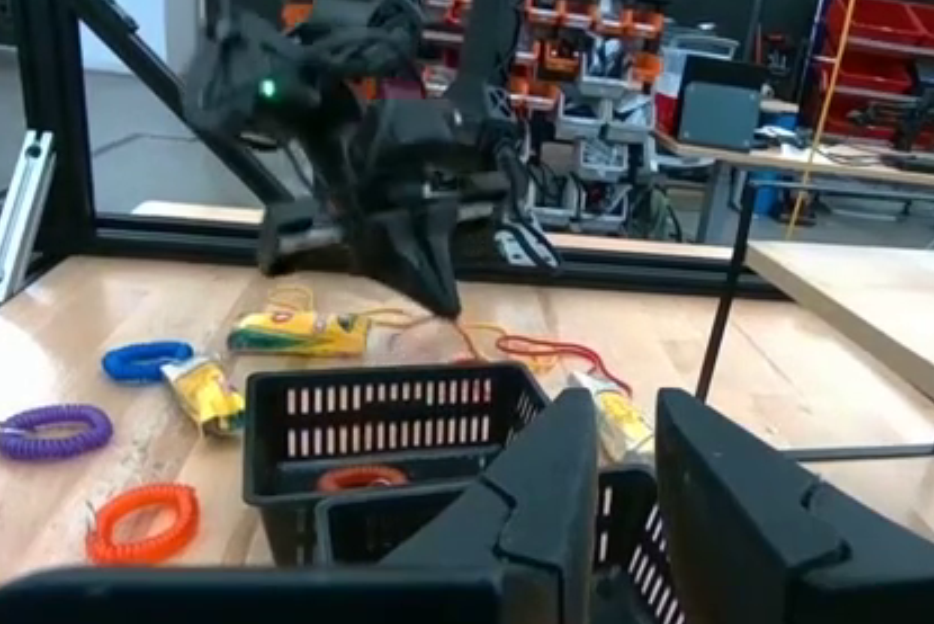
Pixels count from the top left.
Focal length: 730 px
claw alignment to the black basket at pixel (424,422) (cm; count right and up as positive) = [-8.5, -16.4]
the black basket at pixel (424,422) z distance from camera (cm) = 42.3
